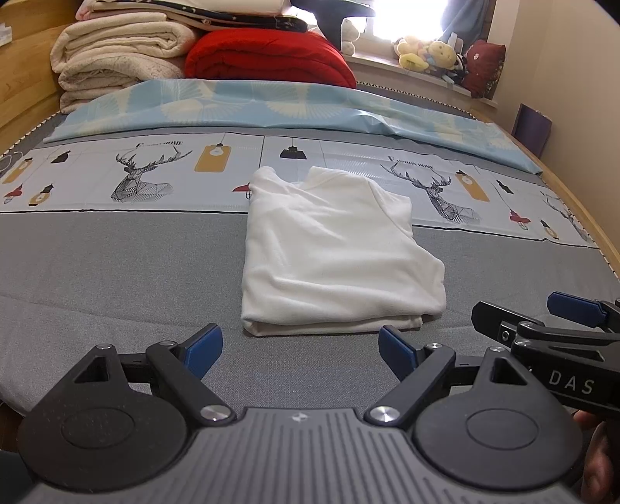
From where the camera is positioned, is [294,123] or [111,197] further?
[294,123]

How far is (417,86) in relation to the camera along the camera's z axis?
1208 mm

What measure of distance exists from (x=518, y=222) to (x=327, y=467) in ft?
2.37

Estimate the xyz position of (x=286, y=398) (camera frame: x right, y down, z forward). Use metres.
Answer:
(-0.016, 0.130, 0.250)

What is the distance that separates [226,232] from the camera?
1.311ft

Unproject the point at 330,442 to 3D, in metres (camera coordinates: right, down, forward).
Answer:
(0.006, 0.038, 0.052)

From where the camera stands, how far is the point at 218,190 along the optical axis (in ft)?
1.53

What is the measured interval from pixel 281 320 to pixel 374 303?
0.10 meters

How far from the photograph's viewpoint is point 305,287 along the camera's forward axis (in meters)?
0.30

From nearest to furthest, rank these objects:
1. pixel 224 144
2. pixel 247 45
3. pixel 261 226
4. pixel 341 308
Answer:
pixel 341 308 < pixel 261 226 < pixel 224 144 < pixel 247 45

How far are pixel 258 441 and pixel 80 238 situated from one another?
463 mm

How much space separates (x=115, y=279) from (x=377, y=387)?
13.33 inches

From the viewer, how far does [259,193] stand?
1.269ft

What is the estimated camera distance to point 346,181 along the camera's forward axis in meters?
0.42

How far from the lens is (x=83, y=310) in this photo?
276 millimetres

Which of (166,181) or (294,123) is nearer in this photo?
(166,181)

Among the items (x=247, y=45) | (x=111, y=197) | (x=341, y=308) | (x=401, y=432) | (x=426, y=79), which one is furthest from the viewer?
(x=426, y=79)

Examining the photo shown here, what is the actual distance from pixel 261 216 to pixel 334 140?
0.42 metres

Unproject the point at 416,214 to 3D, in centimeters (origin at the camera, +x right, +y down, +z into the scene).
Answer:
(20.5, -8.4, 48.9)

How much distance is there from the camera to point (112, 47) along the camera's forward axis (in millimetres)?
613

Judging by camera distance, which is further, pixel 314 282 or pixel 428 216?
pixel 428 216

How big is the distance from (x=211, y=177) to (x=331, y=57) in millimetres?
617

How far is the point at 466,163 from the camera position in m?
0.71
